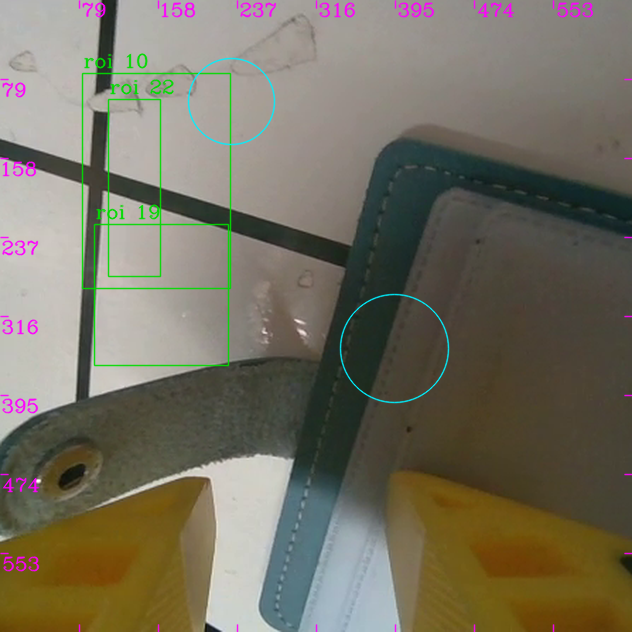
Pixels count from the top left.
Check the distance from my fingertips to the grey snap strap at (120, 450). About 31 mm
